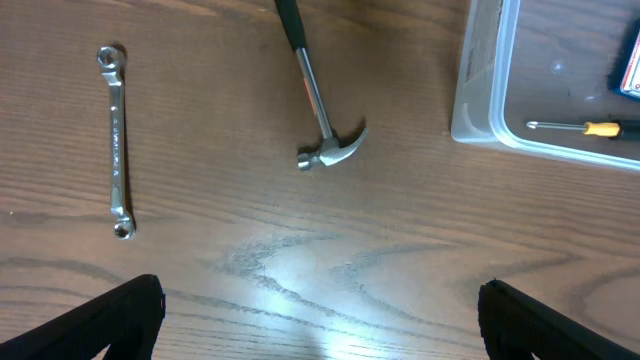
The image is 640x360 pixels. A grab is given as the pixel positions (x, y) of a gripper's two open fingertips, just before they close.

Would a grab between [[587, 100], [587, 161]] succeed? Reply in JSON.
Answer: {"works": true}

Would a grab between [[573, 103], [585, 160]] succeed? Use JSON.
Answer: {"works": true}

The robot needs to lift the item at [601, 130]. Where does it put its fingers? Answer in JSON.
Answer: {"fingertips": [[581, 148], [584, 112]]}

